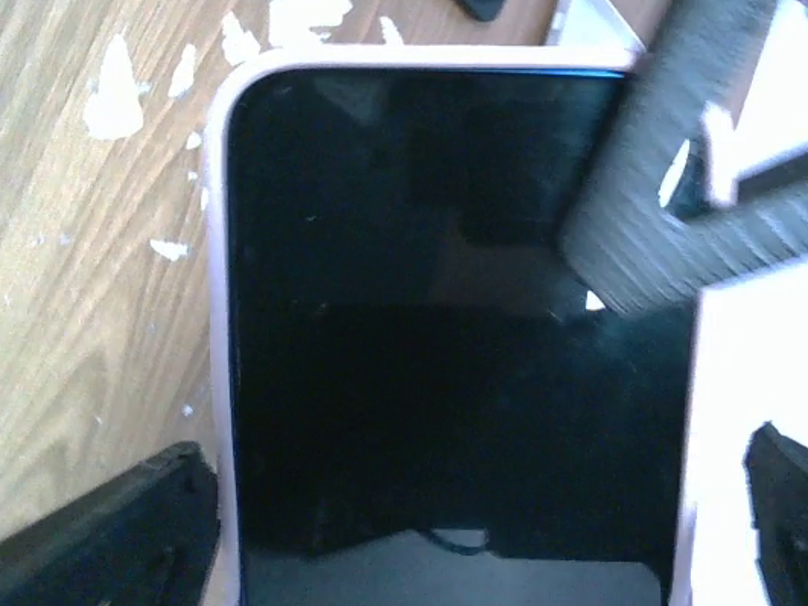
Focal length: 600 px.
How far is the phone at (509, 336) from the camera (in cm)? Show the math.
Physical span: about 7.1 cm
Endpoints: (211, 338), (691, 335)
Span in the image = sqrt((691 - 211)^2 + (338 - 335)^2) = 480 px
Distance = focal length * physical span / span in the image = 600 * 7.1 / 480 = 8.9 cm
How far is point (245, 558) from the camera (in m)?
0.09
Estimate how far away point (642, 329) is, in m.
0.09
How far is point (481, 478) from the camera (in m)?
0.09
